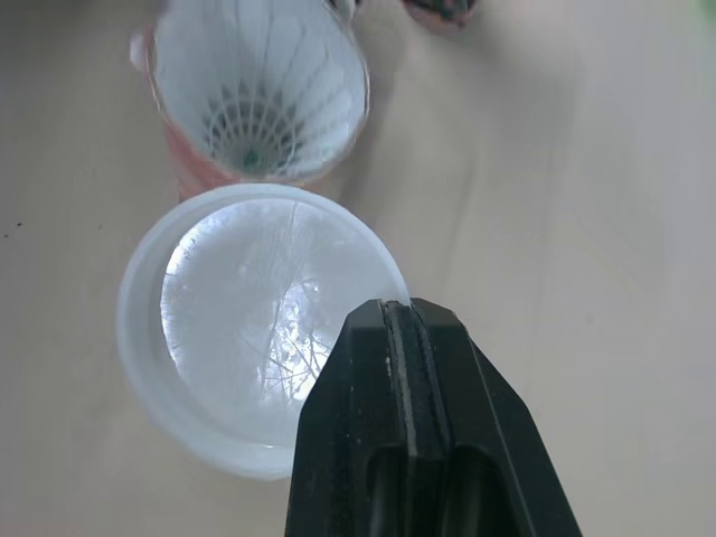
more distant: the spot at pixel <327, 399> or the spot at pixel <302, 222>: The spot at pixel <302, 222>
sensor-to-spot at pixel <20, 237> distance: 0.223 m
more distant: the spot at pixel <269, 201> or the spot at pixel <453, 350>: The spot at pixel <269, 201>
